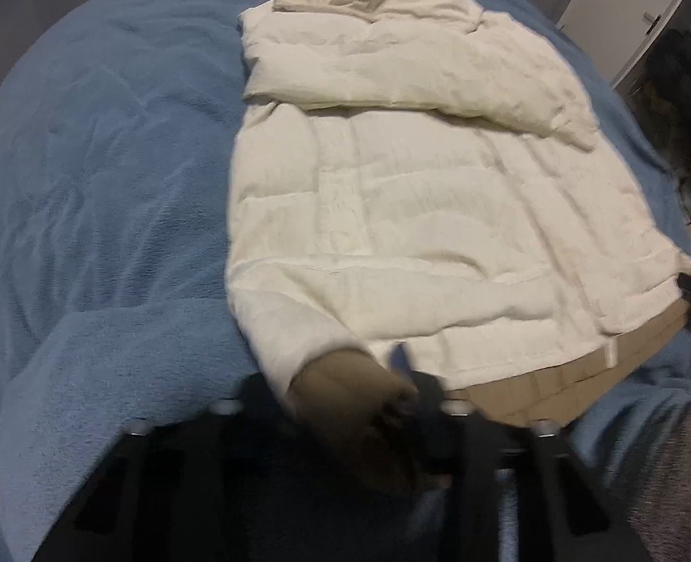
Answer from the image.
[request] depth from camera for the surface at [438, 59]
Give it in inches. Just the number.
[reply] 9.8
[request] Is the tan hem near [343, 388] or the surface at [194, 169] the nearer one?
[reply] tan hem near [343, 388]
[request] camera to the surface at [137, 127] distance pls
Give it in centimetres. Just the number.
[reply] 22.3
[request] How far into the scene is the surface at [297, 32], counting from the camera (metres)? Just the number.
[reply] 0.246
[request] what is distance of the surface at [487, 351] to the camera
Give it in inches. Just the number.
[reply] 6.4
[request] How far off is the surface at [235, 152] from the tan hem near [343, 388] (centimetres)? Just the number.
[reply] 18.5
